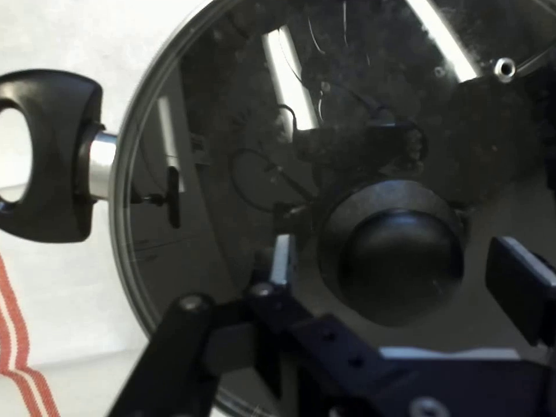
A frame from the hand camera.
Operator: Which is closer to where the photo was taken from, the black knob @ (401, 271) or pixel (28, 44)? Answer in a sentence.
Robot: The black knob @ (401, 271) and pixel (28, 44) differ in depth, and the closer of them is the black knob @ (401, 271).
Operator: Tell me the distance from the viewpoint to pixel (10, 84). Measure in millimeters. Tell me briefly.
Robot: The image puts pixel (10, 84) at a depth of 195 mm.
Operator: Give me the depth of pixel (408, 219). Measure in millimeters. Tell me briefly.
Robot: Pixel (408, 219) sits 147 mm from the camera.
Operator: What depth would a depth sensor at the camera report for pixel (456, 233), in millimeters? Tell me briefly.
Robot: The depth of pixel (456, 233) is 148 mm.
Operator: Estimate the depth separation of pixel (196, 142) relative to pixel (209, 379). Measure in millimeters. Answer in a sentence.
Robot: Relative to the camera, pixel (196, 142) is deeper than pixel (209, 379) by 74 mm.
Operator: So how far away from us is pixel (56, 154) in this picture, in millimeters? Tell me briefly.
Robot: Measured from the camera, pixel (56, 154) is 205 mm away.
